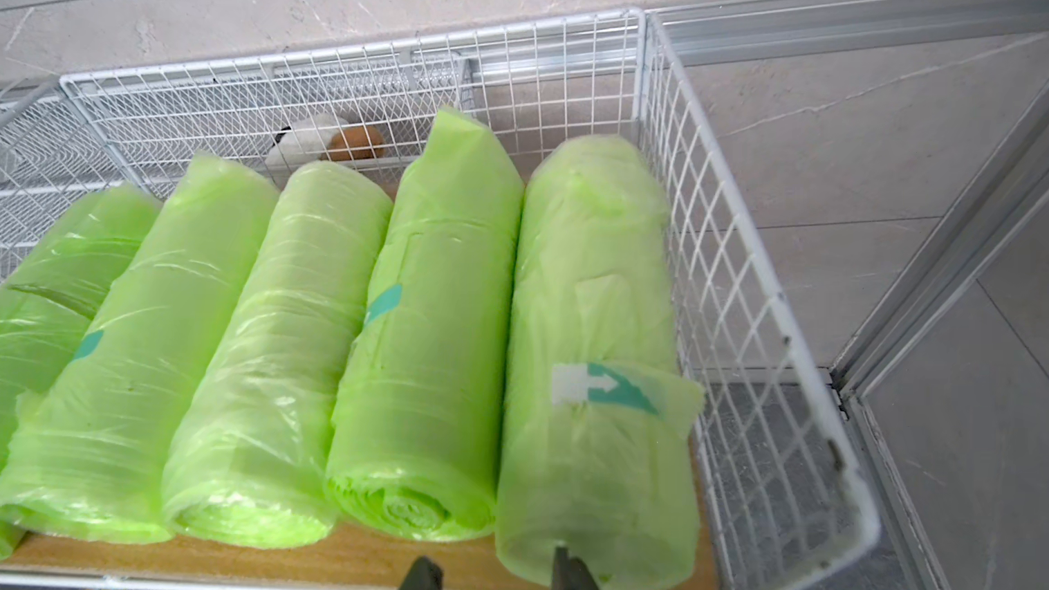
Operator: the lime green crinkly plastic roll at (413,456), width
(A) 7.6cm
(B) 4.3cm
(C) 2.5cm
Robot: B
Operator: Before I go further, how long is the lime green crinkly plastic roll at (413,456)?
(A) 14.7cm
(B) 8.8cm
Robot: A
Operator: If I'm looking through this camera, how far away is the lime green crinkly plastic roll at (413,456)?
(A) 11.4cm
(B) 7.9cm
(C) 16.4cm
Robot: A
